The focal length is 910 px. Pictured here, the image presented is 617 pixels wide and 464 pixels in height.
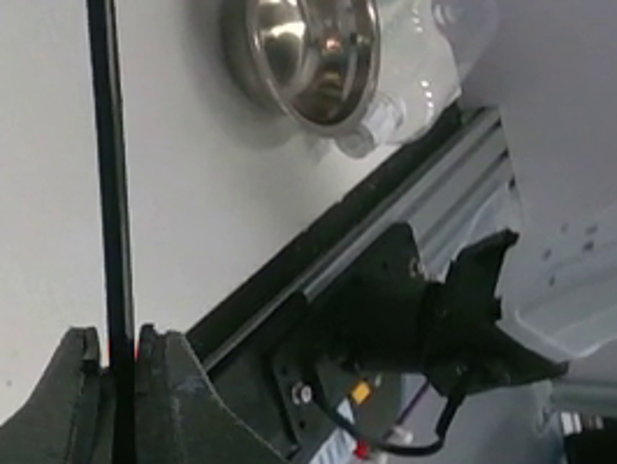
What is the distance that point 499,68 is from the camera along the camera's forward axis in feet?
2.773

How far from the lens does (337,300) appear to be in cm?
62.6

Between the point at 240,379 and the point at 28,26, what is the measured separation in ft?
0.790

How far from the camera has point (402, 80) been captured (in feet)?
2.034

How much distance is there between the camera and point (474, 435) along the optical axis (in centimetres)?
81.3

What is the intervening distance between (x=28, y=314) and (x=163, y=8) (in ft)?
0.621

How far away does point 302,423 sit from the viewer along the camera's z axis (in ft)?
1.944

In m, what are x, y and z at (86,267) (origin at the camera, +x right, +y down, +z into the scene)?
(-0.112, 0.019, 0.446)

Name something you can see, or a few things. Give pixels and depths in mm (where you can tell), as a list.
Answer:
- steel bowl [305,47]: 581 mm
- black pole [96,19]

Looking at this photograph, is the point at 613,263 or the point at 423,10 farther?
the point at 423,10

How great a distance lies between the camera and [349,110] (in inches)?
22.76

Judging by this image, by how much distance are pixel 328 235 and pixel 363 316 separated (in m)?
0.061

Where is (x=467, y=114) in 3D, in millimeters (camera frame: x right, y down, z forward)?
(137, -104, 866)

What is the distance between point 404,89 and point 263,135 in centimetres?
10.5

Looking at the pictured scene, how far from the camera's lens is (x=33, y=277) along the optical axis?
1.369ft

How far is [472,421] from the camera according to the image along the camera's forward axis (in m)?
0.809

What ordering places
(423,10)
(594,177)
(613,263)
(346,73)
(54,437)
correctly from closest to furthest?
1. (54,437)
2. (613,263)
3. (346,73)
4. (423,10)
5. (594,177)

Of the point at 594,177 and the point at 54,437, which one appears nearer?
the point at 54,437
